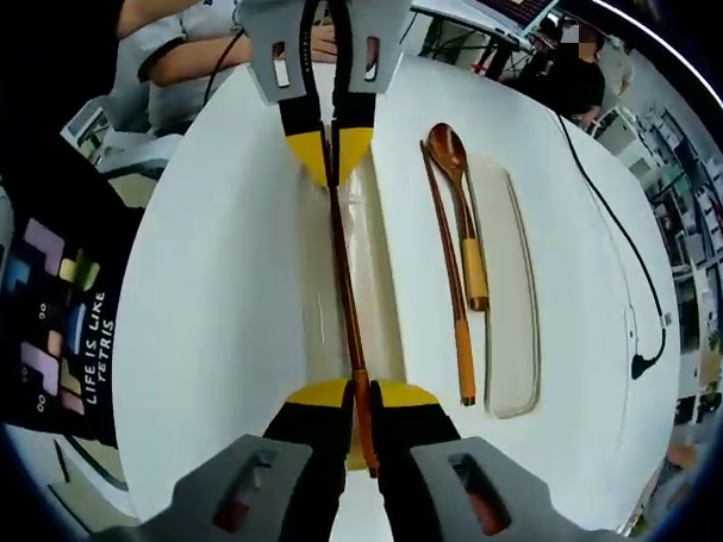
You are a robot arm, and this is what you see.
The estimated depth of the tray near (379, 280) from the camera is 16.5 centimetres.
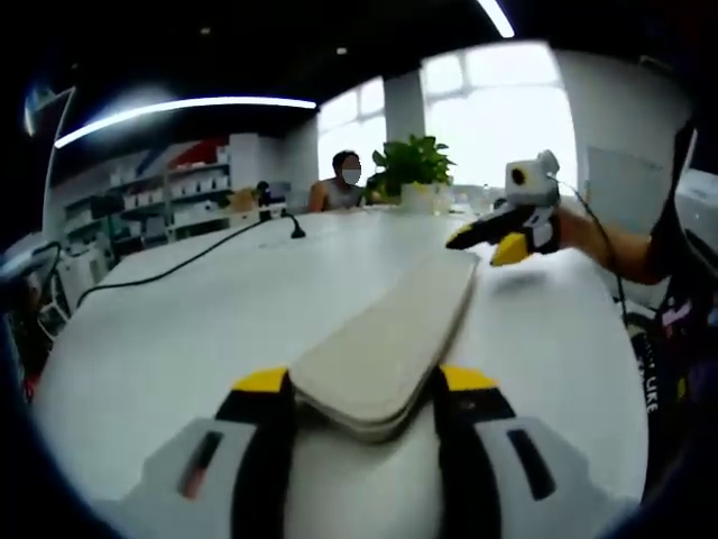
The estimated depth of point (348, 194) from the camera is 165.7 centimetres.
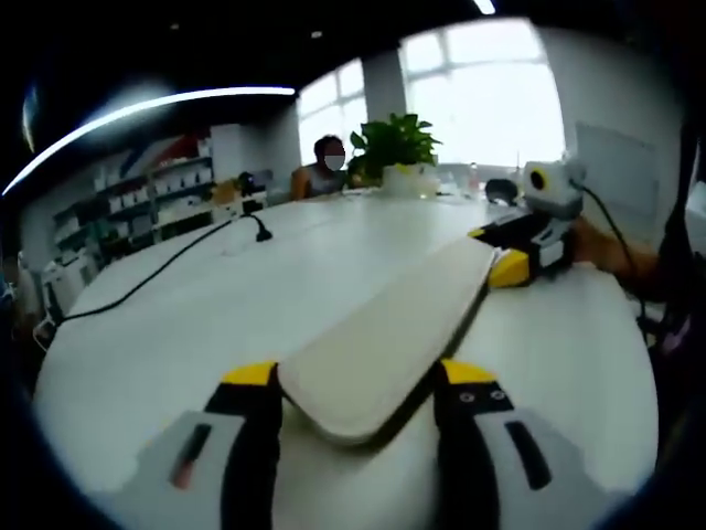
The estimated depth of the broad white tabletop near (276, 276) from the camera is 27.2 centimetres.
